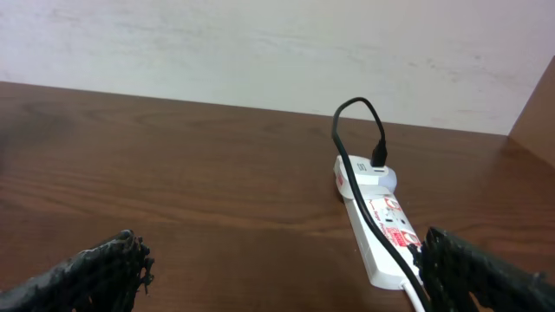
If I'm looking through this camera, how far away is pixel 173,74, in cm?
56.2 cm

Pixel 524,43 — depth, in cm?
54.9 cm

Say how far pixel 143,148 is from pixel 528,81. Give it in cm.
77.1 cm

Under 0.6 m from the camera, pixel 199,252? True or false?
True

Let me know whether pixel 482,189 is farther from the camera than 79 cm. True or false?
False

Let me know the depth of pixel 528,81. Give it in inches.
23.2 in

